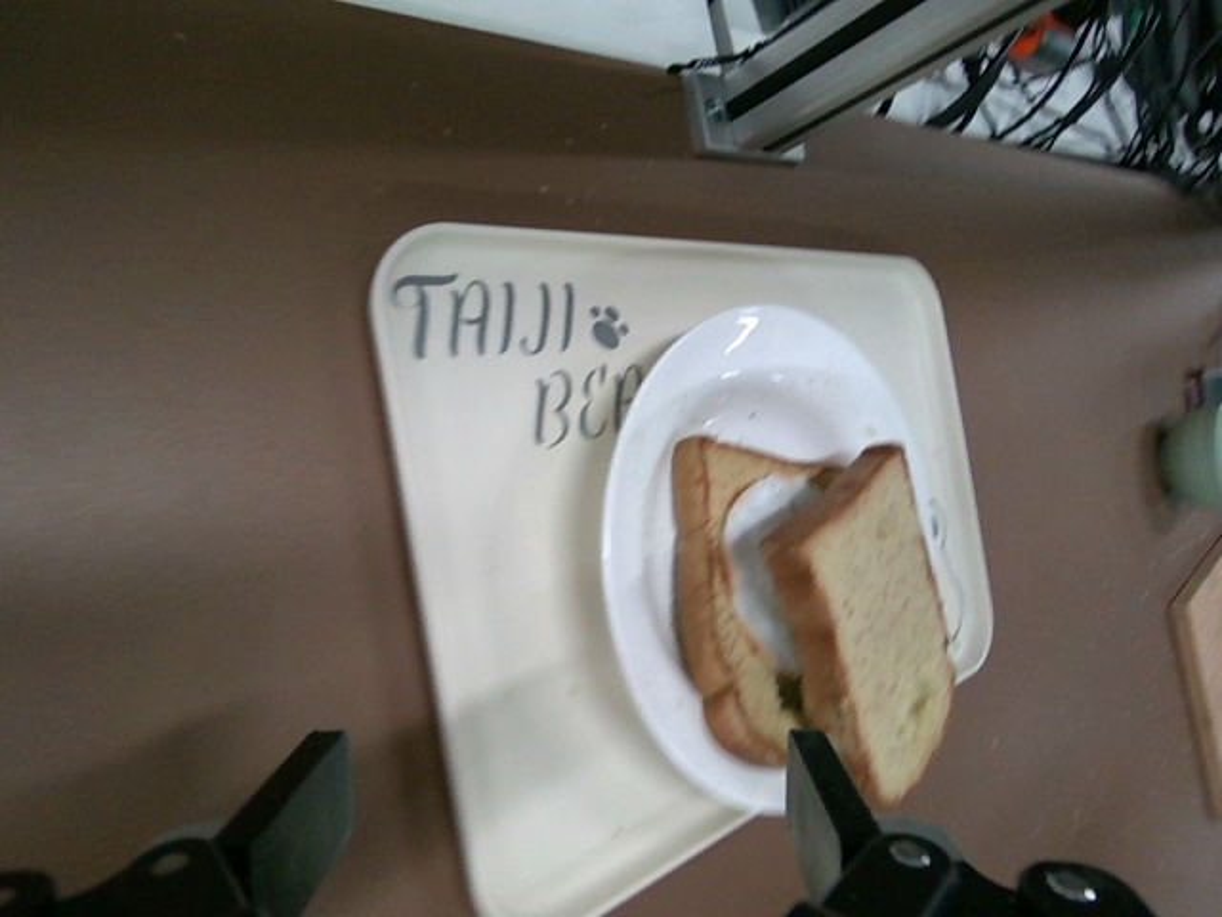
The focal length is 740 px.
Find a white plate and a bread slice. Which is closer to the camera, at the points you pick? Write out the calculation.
White plate: at (760, 377), depth ≈ 35.8 cm
Bread slice: at (850, 572), depth ≈ 30.6 cm
Comparison: 30.6 < 35.8
Closer: bread slice
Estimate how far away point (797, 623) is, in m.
0.30
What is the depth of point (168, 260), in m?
0.23
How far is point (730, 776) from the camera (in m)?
0.31
